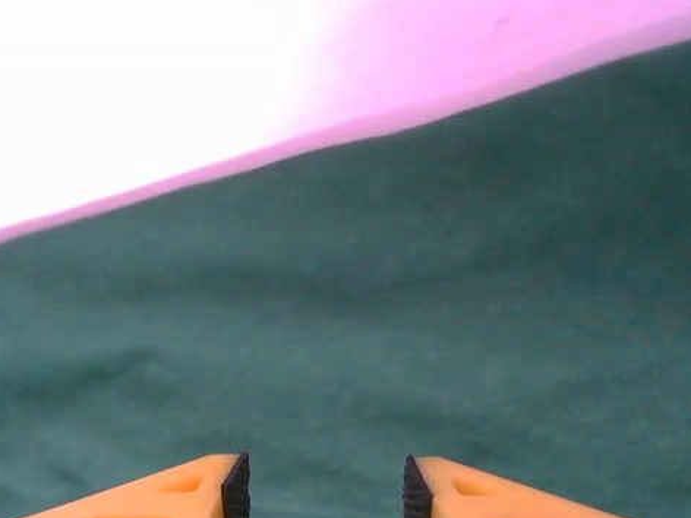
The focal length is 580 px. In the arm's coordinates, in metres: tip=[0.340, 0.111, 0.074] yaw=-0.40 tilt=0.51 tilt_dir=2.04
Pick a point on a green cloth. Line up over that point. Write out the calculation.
Green cloth: pixel (529, 288)
Spot straight below the gripper: (417, 376)
Gap right in the image ≈ 0.026 m
Gap up in the image ≈ 0.025 m
Image right, in the arm's axes = (cos(yaw), sin(yaw)) = (cos(-0.40), sin(-0.40)) = (0.921, -0.389)
Image up, in the arm's axes = (-sin(yaw), cos(yaw)) = (0.389, 0.921)
Move = gap right × image right + gap up × image up = 0.026 × (0.921, -0.389) + 0.025 × (0.389, 0.921) = (0.034, 0.013) m
Target = tip + move = (0.340, 0.111) + (0.034, 0.013) = (0.374, 0.124) m
Distance to move = √(0.034² + 0.013²) = 0.036 m
Lined up to begin with (within 0.02 m)? 0.036 ≥ 0.02, so no
